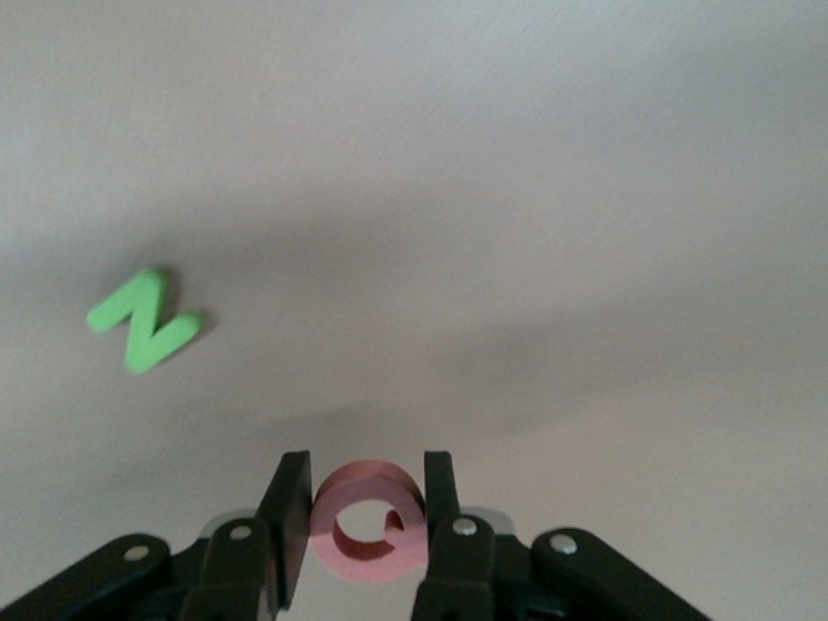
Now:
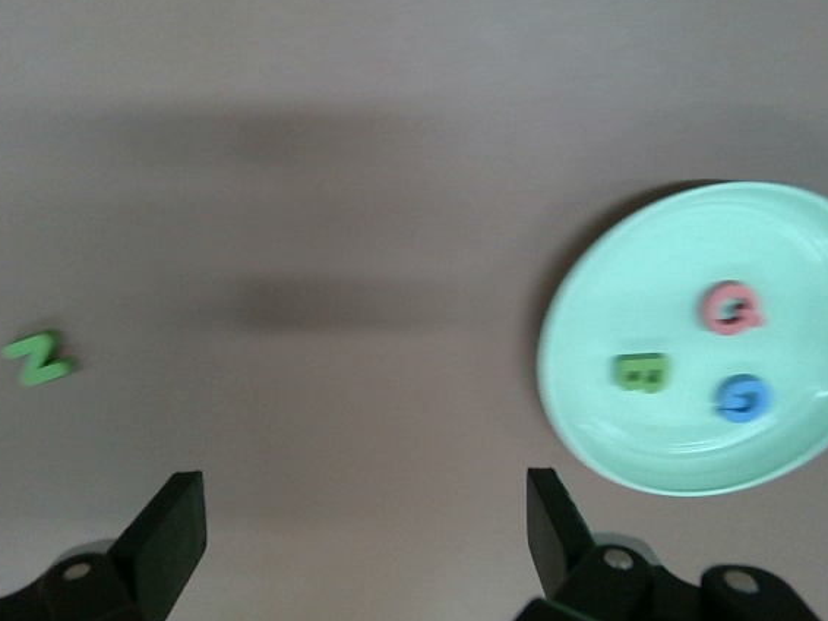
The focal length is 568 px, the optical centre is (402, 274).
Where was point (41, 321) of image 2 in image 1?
[133, 257]
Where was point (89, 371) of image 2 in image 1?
[230, 326]
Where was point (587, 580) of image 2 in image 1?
on the gripper
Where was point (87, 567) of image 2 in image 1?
on the gripper
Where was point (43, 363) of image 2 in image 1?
[156, 326]
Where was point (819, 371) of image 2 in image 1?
out of view
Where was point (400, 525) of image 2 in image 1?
[783, 457]
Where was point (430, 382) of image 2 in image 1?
[803, 182]
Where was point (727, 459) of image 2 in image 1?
out of view
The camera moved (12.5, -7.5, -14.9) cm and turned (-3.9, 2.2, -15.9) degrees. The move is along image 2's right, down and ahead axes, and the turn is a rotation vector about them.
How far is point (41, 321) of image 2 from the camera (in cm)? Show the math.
In image 1: (133, 257)
Lens distortion: small
Corrected for the turn = (133, 257) rotated by (3.9, -2.2, 15.9) degrees = (124, 140)
Disparity in y = 140 - 321 = -181 px
Pixels from centre = 140 - 274 = -134 px
Depth = (focal length × move down - pixels from centre × move ahead) / disparity = (568 × (-7.5) - (-134) × (-14.9)) / (-181) = (-4260 - 1996.6) / (-181) = -6256.6 / (-181) = 34.6 cm
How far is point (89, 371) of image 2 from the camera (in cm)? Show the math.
In image 1: (230, 326)
Lens distortion: small
Corrected for the turn = (230, 326) rotated by (3.9, -2.2, 15.9) degrees = (204, 235)
Disparity in y = 235 - 371 = -136 px
Pixels from centre = 235 - 274 = -39 px
Depth = (focal length × move down - pixels from centre × move ahead) / disparity = (568 × (-7.5) - (-39) × (-14.9)) / (-136) = (-4260 - 581.1) / (-136) = -4841.1 / (-136) = 35.6 cm
